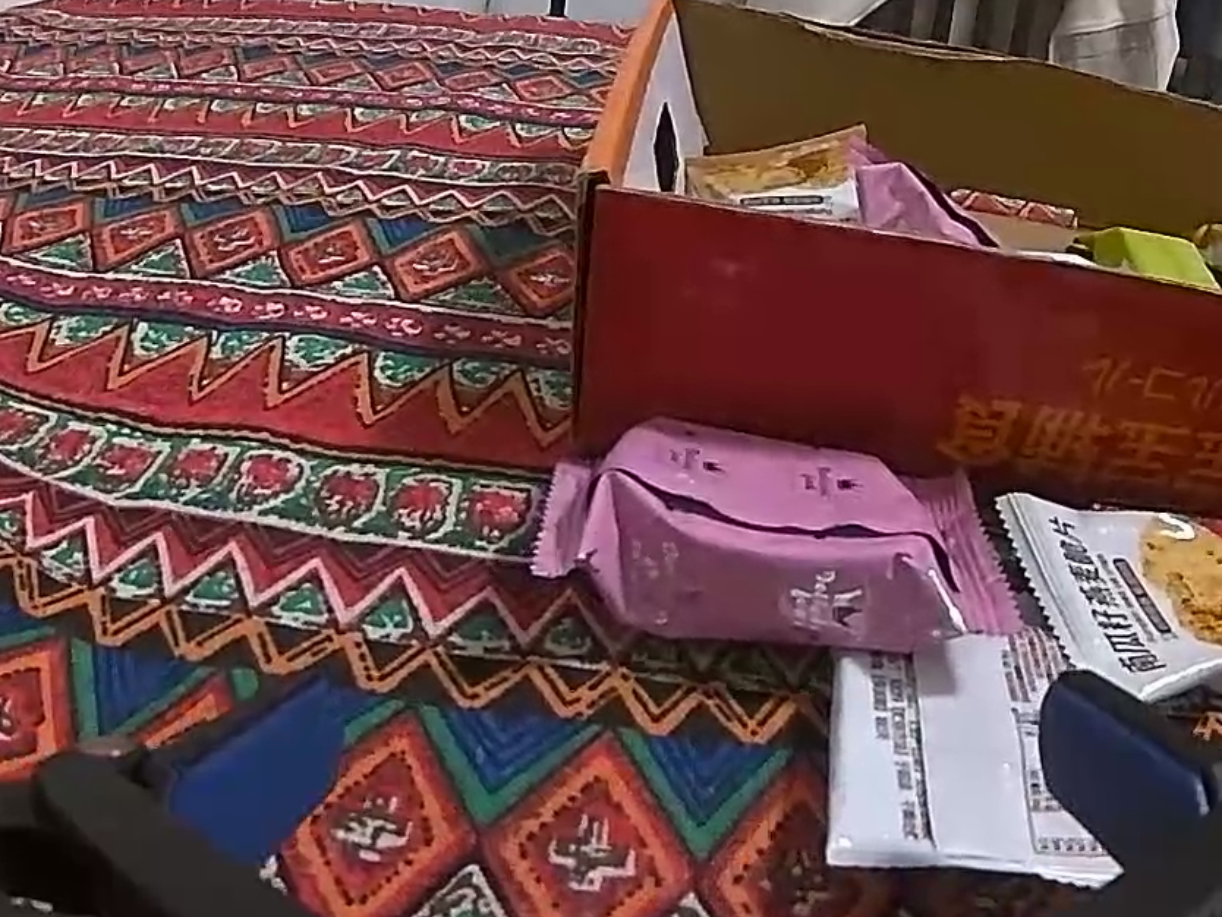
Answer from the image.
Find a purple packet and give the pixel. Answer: (762,547)
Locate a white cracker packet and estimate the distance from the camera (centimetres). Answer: (1149,601), 22.4cm
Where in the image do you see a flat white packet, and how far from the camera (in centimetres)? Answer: (937,753), 18.2cm
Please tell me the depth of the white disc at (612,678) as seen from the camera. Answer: not found
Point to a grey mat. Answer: no grey mat visible
